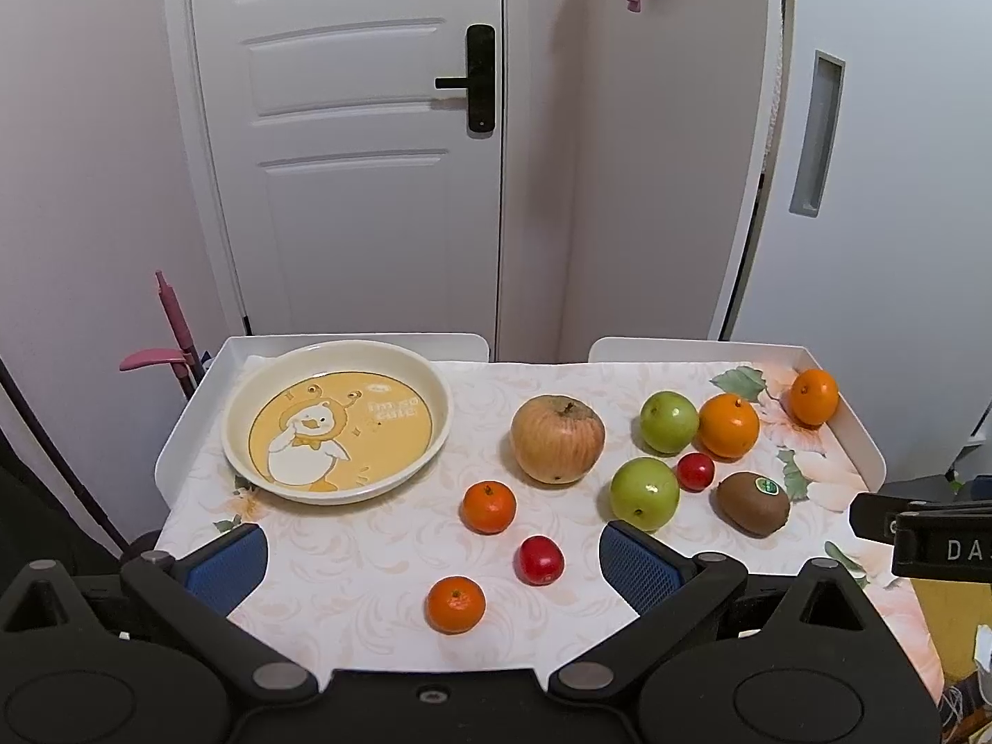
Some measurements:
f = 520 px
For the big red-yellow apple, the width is 0.072 m.
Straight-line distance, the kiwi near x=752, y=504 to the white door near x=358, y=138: 1.181 m.
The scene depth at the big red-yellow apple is 0.367 m.
